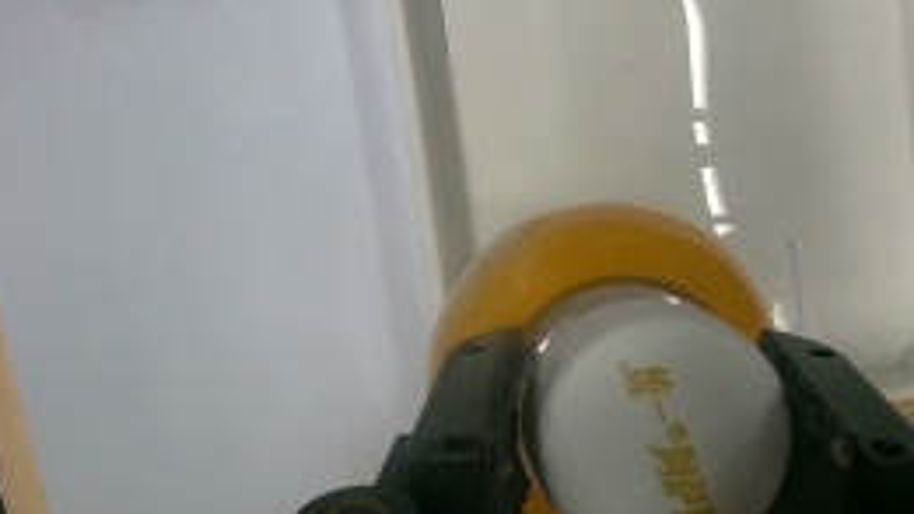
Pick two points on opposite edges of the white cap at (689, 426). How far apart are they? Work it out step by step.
Physical size ~ 3.1 cm
Opposite edges: (530, 426), (786, 426)
Apparent size = 786 - 530 = 256 px
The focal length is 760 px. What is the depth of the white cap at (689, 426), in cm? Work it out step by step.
Distance = focal length * physical size / apparent size = 760 * 3.1 / 256 = 9.2 cm
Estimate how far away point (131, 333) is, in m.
0.262
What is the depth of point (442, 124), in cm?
26.6
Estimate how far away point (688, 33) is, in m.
0.274
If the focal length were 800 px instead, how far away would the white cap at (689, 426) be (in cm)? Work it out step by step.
Distance = focal length * physical size / apparent size = 800 * 3.1 / 256 = 9.7 cm
